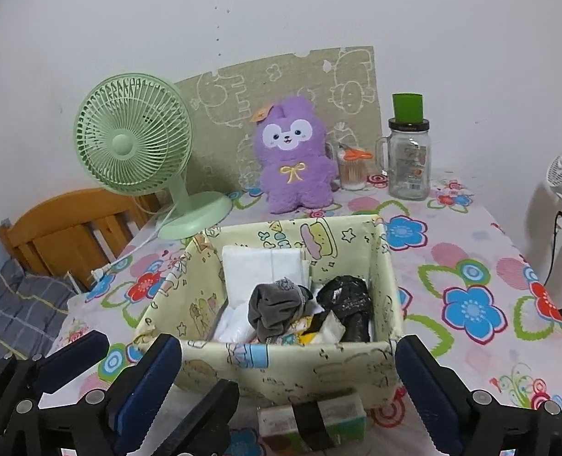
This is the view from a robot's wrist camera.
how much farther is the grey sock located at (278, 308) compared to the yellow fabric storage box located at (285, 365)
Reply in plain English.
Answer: Seen from the camera, the grey sock located at (278, 308) lies further off than the yellow fabric storage box located at (285, 365) by about 6.4 cm.
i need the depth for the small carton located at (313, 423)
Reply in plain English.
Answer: Looking through the camera, the small carton located at (313, 423) is about 15.3 cm away.
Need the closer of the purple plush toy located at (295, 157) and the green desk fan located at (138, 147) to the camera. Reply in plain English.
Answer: For the purple plush toy located at (295, 157) versus the green desk fan located at (138, 147), closer to the camera is the green desk fan.
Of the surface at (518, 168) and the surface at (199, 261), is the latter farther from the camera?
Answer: no
